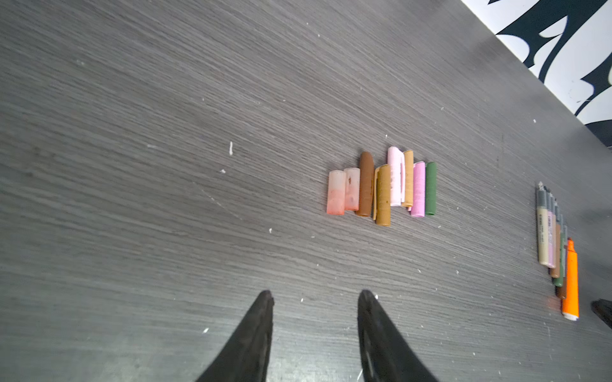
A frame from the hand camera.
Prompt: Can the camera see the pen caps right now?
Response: yes

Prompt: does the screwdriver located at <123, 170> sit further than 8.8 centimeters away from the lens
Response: no screwdriver visible

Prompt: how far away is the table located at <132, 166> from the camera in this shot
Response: 14.2 centimeters

